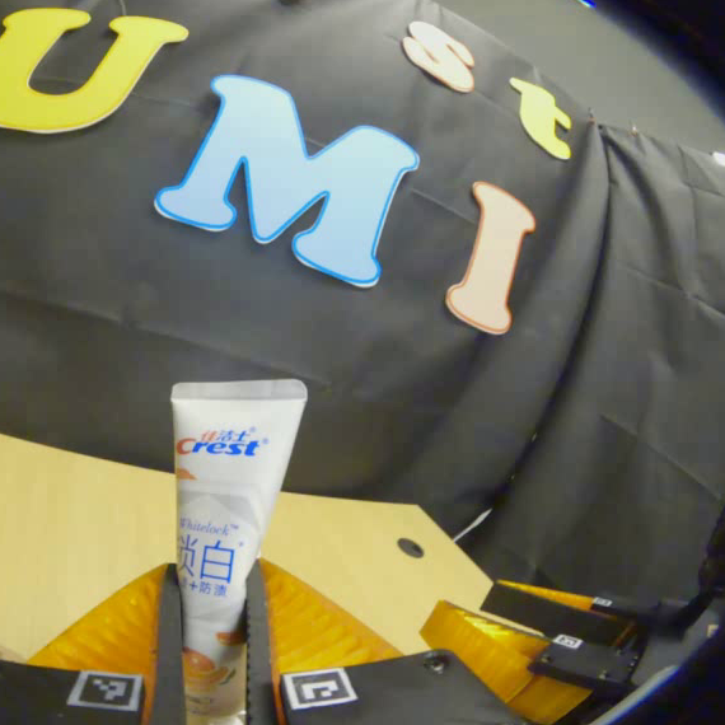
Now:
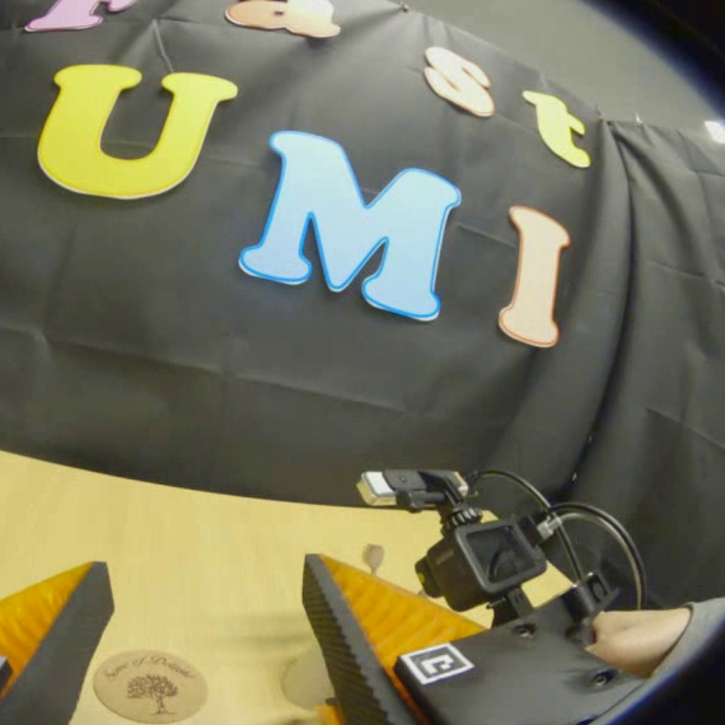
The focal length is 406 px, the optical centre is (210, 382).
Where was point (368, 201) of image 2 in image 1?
[312, 152]
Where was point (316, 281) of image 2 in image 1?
[240, 230]
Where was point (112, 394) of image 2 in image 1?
[1, 342]
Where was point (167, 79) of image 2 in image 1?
[116, 21]
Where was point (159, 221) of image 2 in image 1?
[77, 159]
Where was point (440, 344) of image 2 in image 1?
[377, 315]
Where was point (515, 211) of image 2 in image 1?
[479, 187]
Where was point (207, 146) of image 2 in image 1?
[143, 85]
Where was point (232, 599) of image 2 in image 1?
[93, 586]
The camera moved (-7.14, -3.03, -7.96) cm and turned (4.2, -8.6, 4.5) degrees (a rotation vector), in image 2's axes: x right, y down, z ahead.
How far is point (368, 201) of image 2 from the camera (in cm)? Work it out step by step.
In image 1: (312, 152)
Lens distortion: too large to triangulate
Depth ≈ 68.0 cm
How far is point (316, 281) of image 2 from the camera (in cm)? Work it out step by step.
In image 1: (240, 230)
Lens distortion: too large to triangulate
Depth ≈ 70.9 cm
